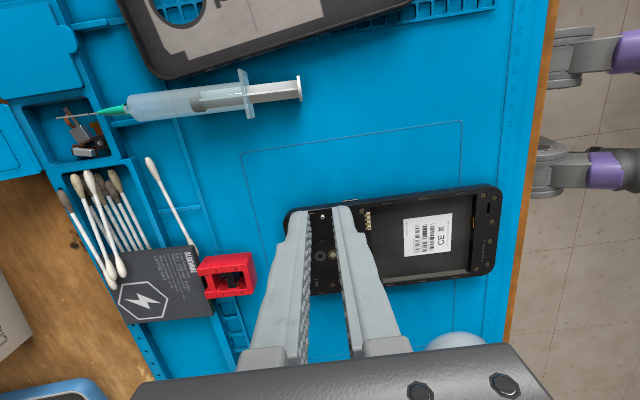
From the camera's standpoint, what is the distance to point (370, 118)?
0.161 m

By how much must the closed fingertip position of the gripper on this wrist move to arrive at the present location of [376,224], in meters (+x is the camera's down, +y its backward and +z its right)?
(0.004, -0.015, 0.038)

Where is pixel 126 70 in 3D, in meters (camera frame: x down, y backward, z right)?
(-0.073, -0.150, -0.109)

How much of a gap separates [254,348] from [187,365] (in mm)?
217

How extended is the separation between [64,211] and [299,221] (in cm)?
16.8

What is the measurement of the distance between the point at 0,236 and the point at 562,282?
5.270 ft

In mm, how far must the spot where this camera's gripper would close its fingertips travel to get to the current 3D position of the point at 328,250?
27

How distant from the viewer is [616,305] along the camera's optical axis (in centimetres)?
118.2

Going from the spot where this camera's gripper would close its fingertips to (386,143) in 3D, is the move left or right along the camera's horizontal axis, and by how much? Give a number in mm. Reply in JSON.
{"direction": "right", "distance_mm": 41}

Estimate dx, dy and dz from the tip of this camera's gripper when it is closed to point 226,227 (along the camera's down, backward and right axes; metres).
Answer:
(0.006, -0.018, -0.066)

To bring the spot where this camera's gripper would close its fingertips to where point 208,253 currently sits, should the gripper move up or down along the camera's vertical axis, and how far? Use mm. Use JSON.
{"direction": "down", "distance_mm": 26}

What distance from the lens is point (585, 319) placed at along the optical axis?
3.966 ft

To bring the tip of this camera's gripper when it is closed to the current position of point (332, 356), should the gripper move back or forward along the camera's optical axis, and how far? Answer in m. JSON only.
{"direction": "forward", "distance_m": 0.064}

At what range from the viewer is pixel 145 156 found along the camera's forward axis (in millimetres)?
168

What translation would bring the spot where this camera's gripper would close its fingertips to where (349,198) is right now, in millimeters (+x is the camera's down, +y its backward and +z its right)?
(-14, -12, 19)

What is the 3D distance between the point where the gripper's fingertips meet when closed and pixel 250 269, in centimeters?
6.4

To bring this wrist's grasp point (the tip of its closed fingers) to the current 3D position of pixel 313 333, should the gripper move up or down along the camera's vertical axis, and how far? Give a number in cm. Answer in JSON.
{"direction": "down", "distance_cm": 9.8}

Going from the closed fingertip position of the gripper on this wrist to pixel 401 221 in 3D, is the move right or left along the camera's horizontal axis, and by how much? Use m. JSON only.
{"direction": "right", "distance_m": 0.055}

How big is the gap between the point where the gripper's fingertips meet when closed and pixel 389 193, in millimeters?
50

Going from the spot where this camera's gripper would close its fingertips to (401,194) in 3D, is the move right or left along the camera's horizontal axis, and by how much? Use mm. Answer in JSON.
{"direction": "right", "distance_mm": 53}
